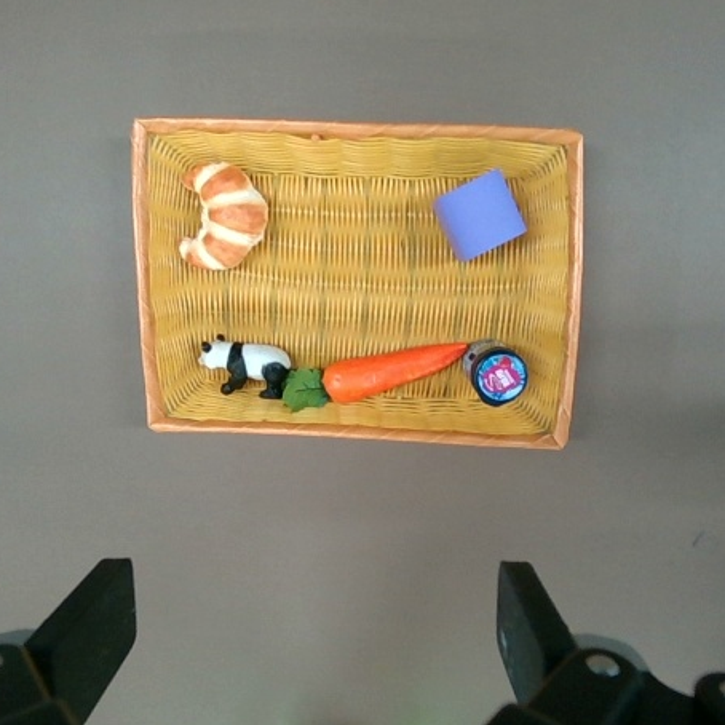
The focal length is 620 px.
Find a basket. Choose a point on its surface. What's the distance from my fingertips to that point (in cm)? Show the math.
Where the fingertips would meet: at (316, 598), depth: about 16.4 cm
Basket: at (355, 273), depth: about 61.3 cm
Ahead = object depth - fingertip depth = 61.3 - 16.4 = 44.9 cm
Right of the fingertips: about 1.1 cm
Down from the fingertips: about -15.2 cm
Total distance = sqrt(ahead^2 + right^2 + down^2) = sqrt(44.9^2 + 1.1^2 + (-15.2)^2) = 47.4 cm
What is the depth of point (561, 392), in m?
0.562
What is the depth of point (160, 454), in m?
0.657
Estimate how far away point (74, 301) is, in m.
0.635
